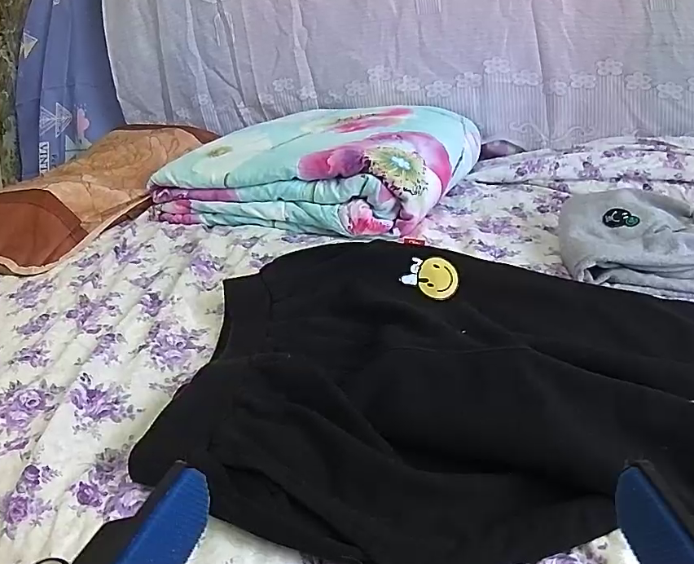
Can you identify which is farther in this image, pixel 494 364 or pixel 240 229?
pixel 240 229

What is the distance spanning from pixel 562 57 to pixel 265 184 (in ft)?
1.954

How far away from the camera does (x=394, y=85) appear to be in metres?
0.950

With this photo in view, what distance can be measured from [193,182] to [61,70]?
3.170ft

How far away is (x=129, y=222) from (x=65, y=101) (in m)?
0.847

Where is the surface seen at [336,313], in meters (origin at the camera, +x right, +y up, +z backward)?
(-0.009, -0.026, -0.418)

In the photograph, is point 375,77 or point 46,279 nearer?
point 46,279

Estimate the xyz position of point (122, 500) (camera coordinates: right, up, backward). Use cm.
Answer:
(-13.5, -12.2, -25.2)

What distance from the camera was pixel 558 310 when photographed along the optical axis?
0.438m

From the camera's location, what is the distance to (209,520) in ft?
0.775

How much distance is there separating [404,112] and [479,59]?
18.9cm

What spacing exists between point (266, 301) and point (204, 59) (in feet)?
2.785

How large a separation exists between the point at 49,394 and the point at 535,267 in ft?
1.722

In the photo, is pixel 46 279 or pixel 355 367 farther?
pixel 46 279

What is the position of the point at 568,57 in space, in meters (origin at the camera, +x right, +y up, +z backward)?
(0.398, 0.432, -0.805)

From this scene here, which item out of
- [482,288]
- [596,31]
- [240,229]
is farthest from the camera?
[596,31]

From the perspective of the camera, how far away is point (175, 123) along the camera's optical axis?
3.745ft

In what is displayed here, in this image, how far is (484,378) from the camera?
0.986ft

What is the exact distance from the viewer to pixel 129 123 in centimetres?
116.7

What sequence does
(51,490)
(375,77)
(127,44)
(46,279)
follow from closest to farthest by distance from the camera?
(51,490) → (46,279) → (375,77) → (127,44)

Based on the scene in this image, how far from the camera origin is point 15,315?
491mm

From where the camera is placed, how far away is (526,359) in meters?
0.308

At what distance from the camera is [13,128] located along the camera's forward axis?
4.553 feet
